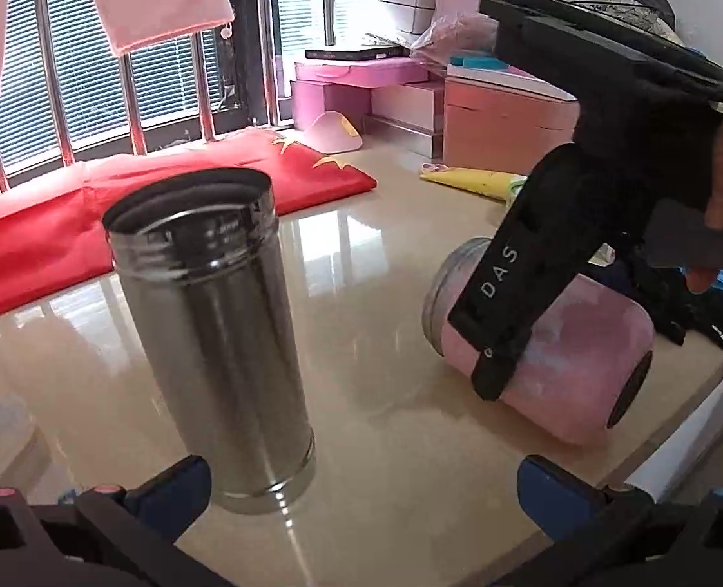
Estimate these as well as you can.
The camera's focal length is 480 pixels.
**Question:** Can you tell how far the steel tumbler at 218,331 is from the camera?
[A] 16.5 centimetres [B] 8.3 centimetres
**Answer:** [A]

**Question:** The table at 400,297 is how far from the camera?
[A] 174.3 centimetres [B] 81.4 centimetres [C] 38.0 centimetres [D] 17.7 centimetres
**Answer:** [C]

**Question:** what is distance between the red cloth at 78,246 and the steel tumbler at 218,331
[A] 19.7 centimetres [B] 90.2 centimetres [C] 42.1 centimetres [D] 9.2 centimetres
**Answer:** [C]

